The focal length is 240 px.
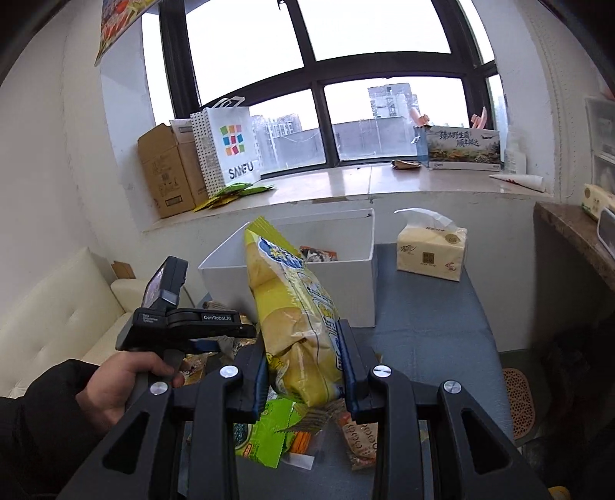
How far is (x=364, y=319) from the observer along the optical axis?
34.0 cm

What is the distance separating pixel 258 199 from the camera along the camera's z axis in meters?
0.70

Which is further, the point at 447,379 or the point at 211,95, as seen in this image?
the point at 211,95

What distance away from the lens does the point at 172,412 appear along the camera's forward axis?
0.06 metres

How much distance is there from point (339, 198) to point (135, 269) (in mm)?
1058

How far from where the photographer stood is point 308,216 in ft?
1.63

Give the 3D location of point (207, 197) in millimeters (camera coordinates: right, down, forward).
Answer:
(-407, -291, 920)

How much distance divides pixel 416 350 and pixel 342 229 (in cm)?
28.8

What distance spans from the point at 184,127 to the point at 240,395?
1.02 meters

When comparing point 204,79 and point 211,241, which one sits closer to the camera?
point 211,241

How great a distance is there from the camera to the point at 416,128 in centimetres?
72.3

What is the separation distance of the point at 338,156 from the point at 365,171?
0.29m

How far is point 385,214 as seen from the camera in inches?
20.94

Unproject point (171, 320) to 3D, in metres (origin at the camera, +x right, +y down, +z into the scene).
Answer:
(-0.126, 0.052, 0.197)

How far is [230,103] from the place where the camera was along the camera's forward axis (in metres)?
0.83

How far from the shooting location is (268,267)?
0.374ft

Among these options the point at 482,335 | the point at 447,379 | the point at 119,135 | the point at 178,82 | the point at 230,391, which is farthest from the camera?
the point at 178,82

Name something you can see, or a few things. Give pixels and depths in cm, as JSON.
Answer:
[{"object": "yellow chip bag", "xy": [296, 319], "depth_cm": 9.2}, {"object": "white storage box", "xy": [351, 288], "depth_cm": 31.4}]
